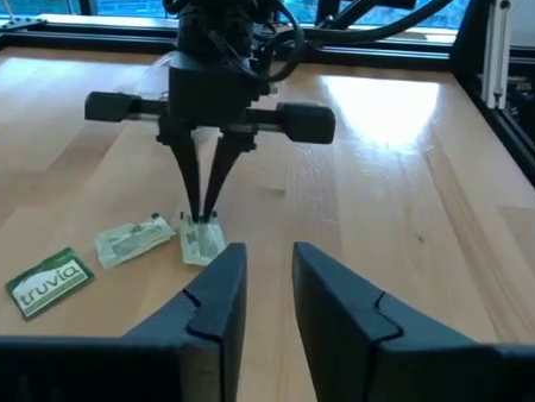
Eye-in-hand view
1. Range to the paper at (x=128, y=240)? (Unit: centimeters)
30.9 cm.
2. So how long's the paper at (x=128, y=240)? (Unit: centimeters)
5.8 cm.
